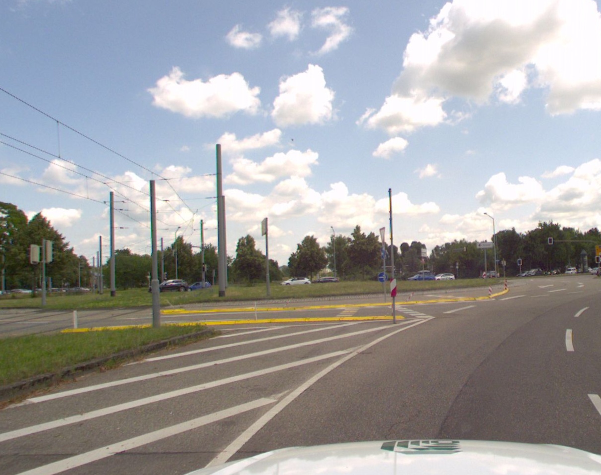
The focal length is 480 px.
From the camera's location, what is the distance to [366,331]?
11614 mm

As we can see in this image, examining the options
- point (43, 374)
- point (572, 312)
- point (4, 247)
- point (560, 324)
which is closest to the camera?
point (43, 374)

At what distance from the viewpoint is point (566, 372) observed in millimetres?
6279

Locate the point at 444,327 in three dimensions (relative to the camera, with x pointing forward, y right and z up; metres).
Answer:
(11.62, 3.69, -2.25)

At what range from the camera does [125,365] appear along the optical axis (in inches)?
344

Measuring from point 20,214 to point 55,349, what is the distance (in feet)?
256

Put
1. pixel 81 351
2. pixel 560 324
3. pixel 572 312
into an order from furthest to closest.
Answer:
pixel 572 312 → pixel 560 324 → pixel 81 351

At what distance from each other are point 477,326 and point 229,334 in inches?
239

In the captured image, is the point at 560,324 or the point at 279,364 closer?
the point at 279,364

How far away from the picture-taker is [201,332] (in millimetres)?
11680

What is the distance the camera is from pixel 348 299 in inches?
916

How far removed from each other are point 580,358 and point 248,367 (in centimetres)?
539

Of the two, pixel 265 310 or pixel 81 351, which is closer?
pixel 81 351

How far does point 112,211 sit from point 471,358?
4172 cm

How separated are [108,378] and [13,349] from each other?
3666 millimetres

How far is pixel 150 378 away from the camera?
7.58 metres

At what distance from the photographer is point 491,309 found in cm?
1552

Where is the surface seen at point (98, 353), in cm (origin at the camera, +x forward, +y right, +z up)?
(876, -312, -189)

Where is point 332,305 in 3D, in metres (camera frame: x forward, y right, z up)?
(19.15, 1.41, -2.65)

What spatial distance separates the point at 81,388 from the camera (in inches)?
278

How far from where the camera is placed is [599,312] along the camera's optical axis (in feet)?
44.2

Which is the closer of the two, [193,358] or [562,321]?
[193,358]

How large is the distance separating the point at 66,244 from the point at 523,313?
72.3 m
